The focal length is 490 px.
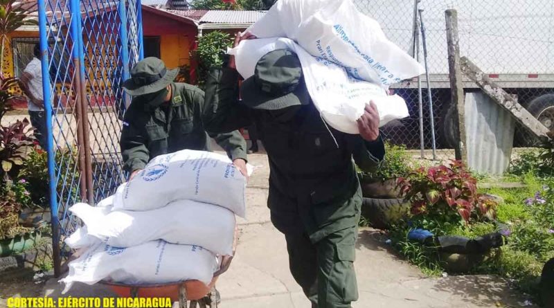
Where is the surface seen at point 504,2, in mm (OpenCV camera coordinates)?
(3675, -2450, 7902)

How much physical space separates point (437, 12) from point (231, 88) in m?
6.43

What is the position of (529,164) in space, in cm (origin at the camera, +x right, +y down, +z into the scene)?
(304, 13, 590)

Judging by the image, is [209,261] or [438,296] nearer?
[209,261]

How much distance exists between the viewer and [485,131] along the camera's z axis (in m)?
5.62

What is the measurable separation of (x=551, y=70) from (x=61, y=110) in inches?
308

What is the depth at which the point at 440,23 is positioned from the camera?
26.2ft

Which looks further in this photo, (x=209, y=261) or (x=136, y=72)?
(x=136, y=72)

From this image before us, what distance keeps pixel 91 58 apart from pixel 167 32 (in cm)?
1053

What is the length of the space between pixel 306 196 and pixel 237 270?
1.79 m

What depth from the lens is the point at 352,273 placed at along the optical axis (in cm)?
230

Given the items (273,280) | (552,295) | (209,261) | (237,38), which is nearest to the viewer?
(209,261)

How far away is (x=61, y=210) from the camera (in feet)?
13.6

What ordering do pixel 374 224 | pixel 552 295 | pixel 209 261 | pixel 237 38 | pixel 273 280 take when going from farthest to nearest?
1. pixel 374 224
2. pixel 273 280
3. pixel 552 295
4. pixel 237 38
5. pixel 209 261

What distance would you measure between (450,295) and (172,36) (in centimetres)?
1247

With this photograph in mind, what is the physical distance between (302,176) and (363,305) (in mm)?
1397

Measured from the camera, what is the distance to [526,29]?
802 cm

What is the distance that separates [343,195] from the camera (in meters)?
2.39

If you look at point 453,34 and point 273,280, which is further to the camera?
point 453,34

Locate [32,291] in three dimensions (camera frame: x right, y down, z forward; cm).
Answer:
(-179, 101, 358)

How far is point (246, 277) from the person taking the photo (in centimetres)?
380

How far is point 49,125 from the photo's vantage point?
3338 millimetres

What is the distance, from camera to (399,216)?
14.5 ft
